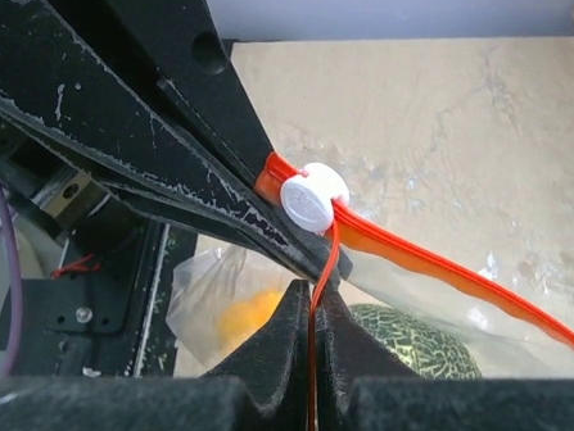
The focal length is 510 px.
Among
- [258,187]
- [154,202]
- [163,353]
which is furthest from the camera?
[163,353]

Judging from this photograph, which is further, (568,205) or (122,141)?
(568,205)

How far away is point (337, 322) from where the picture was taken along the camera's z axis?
0.105 meters

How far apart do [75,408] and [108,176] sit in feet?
0.415

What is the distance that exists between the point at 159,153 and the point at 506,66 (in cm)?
50.8

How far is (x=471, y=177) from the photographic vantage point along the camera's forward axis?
18.39 inches

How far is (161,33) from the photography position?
0.110 metres

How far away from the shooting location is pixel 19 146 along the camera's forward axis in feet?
1.103

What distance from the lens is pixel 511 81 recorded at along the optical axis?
517 mm

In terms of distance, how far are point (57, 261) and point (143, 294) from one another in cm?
9.7

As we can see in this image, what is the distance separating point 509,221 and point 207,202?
1.248 feet

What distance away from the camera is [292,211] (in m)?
0.133

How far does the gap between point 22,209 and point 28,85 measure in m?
0.298

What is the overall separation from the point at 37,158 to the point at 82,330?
0.159 meters

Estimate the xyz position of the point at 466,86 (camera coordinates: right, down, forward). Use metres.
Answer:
(0.188, -0.135, 0.522)

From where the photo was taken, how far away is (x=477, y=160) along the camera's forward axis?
1.560 feet

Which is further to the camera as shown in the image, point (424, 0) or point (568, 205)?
point (424, 0)

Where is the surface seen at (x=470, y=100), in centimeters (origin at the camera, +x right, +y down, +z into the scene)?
(18.9, -11.8, 51.2)

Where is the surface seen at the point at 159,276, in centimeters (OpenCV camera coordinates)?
(-11.5, 5.6, 46.5)

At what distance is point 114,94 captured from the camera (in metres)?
0.109

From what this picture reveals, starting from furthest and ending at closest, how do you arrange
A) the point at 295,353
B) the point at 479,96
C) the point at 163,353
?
the point at 479,96, the point at 163,353, the point at 295,353

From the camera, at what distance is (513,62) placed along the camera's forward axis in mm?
530
